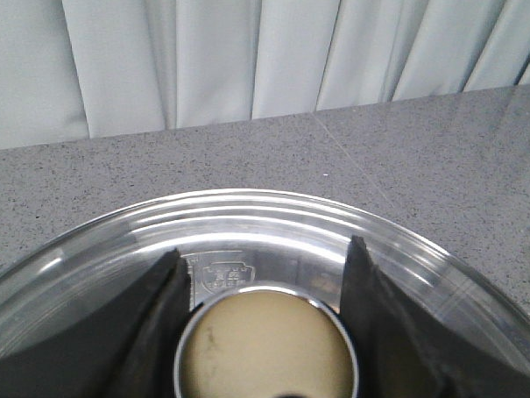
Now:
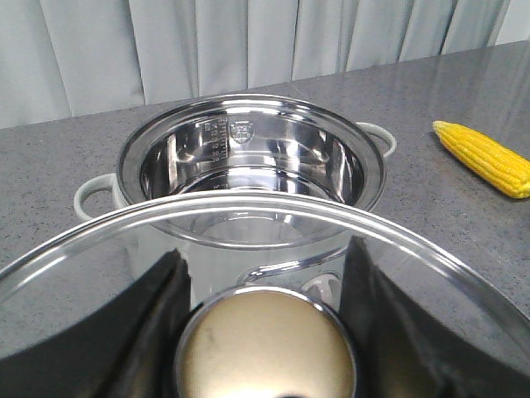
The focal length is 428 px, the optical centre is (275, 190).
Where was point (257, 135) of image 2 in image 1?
hidden
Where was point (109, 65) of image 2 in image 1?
[26, 78]
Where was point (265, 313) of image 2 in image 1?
moved
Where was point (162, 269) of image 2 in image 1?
on the gripper
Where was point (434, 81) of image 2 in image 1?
[518, 127]
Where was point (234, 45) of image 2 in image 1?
[235, 56]
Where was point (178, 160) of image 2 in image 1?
hidden
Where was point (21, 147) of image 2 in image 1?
out of view
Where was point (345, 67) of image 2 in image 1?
[393, 95]
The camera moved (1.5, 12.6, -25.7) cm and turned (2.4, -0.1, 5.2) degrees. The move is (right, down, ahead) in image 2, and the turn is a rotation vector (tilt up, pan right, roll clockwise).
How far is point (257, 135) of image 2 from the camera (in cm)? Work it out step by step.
Same point in image 1: hidden, so can't triangulate
Depth ≈ 48.2 cm
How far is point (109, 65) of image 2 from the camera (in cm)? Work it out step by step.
Same point in image 1: (26, 78)
Lens distortion: small
With the camera's turn undone = (26, 78) rotated by (-2.4, 0.1, -5.2) degrees = (21, 120)
Shift in x = 21 - 109 = -88 px
Pixels from centre = 21 - 275 = -254 px
Depth = (focal length * move right - pixels from centre * move ahead) / shift = (428 * 1.5 - (-254) * (-25.7)) / (-88) = (642 - 6527.8) / (-88) = -5885.8 / (-88) = 66.9 cm
